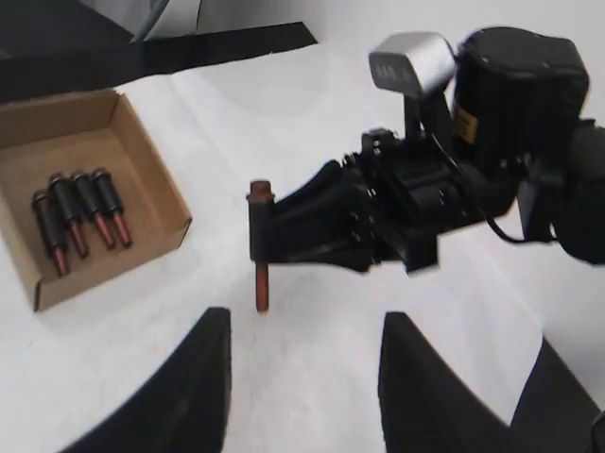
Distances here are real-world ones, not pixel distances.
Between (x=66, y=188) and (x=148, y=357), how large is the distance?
0.160 meters

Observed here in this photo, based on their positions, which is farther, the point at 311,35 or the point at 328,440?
the point at 311,35

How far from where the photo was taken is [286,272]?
1.588ft

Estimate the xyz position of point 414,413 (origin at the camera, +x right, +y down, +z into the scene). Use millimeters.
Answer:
(22, 41, 93)

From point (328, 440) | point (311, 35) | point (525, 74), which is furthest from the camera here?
point (311, 35)

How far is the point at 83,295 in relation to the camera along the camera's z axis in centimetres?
37.6

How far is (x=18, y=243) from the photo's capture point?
332 millimetres

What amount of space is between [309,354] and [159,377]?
36.7 centimetres

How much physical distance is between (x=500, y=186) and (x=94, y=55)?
1.529 feet

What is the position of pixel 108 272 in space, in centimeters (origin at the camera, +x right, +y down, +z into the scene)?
(-15.7, 5.3, 38.0)

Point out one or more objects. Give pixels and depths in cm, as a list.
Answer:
- sleeved bolt [258,229]: 27.5 cm
- cardboard box [152,175]: 43.8 cm

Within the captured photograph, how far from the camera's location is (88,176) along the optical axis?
1.381 feet

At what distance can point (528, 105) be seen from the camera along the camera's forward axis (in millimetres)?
226

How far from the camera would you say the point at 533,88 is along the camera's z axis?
0.725ft

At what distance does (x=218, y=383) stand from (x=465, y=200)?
0.182 metres

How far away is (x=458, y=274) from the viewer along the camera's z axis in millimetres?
609

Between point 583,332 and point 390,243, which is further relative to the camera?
point 583,332

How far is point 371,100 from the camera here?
71.0 centimetres
